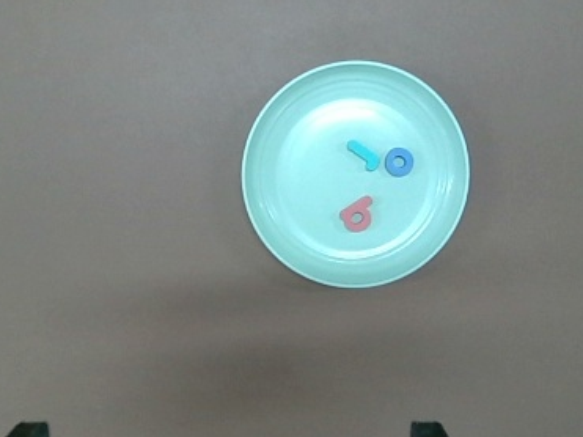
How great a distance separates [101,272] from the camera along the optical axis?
0.56m

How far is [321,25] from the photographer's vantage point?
0.54 m

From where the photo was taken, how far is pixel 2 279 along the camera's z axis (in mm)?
564

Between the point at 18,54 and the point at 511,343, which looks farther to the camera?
the point at 511,343

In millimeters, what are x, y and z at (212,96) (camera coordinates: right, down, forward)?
(-71, -110, 544)

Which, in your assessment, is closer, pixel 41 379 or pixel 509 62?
pixel 509 62

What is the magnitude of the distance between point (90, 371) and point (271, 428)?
0.18m

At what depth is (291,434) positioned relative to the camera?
585 mm

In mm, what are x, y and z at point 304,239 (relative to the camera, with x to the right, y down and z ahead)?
(11, 19, 549)

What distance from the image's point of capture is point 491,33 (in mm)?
539

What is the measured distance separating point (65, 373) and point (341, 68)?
0.38m

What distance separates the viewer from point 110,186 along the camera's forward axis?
0.55 metres

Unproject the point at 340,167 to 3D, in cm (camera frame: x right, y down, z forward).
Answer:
(4.3, -4.6, 54.6)

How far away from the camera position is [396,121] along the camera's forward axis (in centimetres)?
54.0

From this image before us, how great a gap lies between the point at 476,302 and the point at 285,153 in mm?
225

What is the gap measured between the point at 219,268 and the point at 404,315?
0.582 feet

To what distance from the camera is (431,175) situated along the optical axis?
0.54 metres

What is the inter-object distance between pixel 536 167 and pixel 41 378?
50.2 cm

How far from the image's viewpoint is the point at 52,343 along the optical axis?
1.879 ft

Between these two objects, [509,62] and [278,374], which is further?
[278,374]

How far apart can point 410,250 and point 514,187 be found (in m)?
0.11
